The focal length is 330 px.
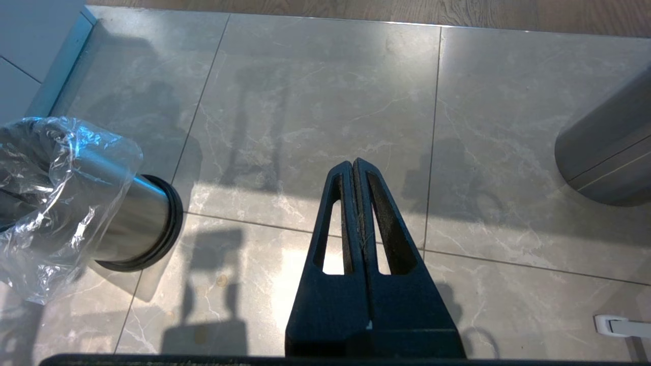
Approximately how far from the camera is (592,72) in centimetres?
77.2

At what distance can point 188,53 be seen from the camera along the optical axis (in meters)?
0.903

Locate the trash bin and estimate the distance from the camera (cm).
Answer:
[126,218], 61.1 cm

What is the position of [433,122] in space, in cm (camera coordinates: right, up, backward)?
(25.0, 15.1, -76.9)

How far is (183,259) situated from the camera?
0.723 m

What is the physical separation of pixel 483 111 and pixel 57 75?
1.089 metres

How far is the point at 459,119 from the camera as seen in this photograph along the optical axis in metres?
0.765

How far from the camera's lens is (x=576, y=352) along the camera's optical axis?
1.949 feet

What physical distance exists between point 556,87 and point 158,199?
3.091ft

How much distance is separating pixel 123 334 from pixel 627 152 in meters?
1.025

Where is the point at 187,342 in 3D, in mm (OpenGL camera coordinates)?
(-284, -318, -666)

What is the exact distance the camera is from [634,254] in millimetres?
639

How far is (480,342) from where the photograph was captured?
2.012 ft

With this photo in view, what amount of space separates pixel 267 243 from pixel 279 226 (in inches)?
1.75

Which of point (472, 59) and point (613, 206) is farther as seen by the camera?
point (472, 59)

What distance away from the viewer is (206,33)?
919mm

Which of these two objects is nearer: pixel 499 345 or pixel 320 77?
pixel 499 345

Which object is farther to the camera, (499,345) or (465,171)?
(465,171)
